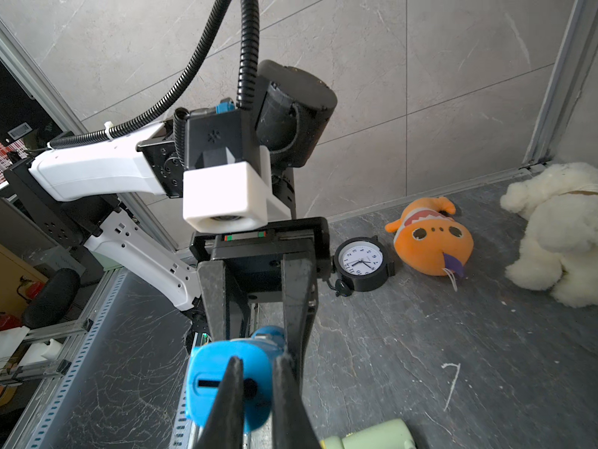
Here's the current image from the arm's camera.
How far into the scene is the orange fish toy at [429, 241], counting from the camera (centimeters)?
46.5 centimetres
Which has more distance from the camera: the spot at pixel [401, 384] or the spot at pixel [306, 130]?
the spot at pixel [401, 384]
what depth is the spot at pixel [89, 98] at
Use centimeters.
49.8 centimetres
